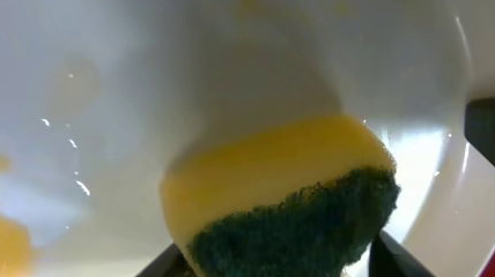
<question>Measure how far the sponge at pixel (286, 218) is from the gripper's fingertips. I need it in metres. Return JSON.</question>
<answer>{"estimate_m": 0.027}</answer>
